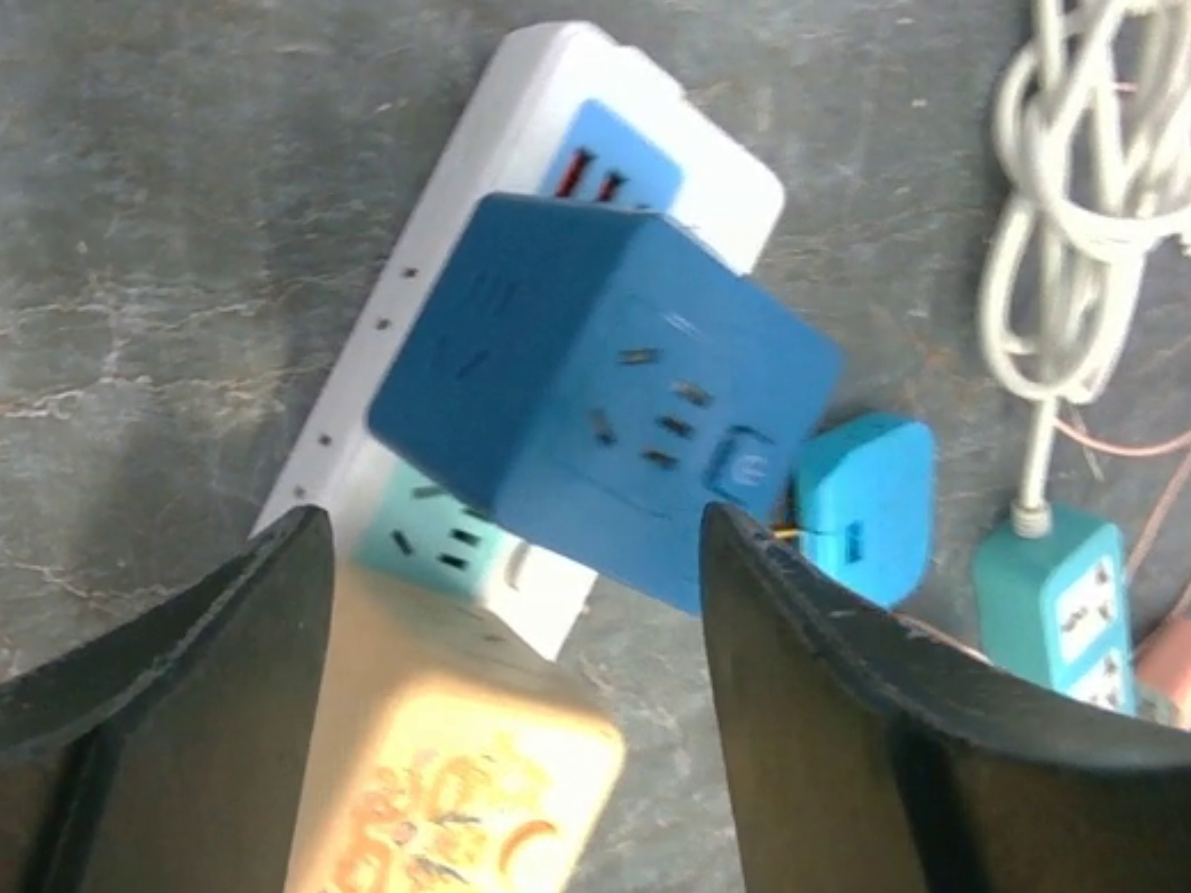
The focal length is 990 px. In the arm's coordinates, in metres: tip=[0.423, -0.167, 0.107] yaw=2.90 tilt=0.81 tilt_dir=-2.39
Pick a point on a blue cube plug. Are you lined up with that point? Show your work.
Blue cube plug: pixel (605, 388)
Spot straight below the gripper: (444, 485)
Error right in the image ≈ 0.024 m
Error up in the image ≈ 0.016 m
Image right, in the arm's axes = (cos(yaw), sin(yaw)) = (cos(2.90), sin(2.90)) = (-0.971, 0.239)
Image up, in the arm's axes = (-sin(yaw), cos(yaw)) = (-0.239, -0.971)
Move = error right × image right + error up × image up = 0.024 × (-0.971, 0.239) + 0.016 × (-0.239, -0.971) = (-0.027, -0.010) m
Target = tip + move = (0.423, -0.167) + (-0.027, -0.010) = (0.396, -0.177) m
Length of the move = √((-0.027)² + (-0.010)²) = 0.029 m
Lined up (within 0.02 m)? 0.029 ≥ 0.02, so no
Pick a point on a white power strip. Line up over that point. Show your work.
White power strip: pixel (559, 67)
Spot straight below the gripper: (444, 485)
Error right in the image ≈ 0.050 m
Error up in the image ≈ 0.073 m
Image right, in the arm's axes = (cos(yaw), sin(yaw)) = (cos(2.90), sin(2.90)) = (-0.971, 0.239)
Image up, in the arm's axes = (-sin(yaw), cos(yaw)) = (-0.239, -0.971)
Move = error right × image right + error up × image up = 0.050 × (-0.971, 0.239) + 0.073 × (-0.239, -0.971) = (-0.066, -0.059) m
Target = tip + move = (0.423, -0.167) + (-0.066, -0.059) = (0.357, -0.226) m
Length of the move = √((-0.066)² + (-0.059)²) = 0.089 m
Lined up before the move (within 0.02 m)? 0.089 ≥ 0.02, so no
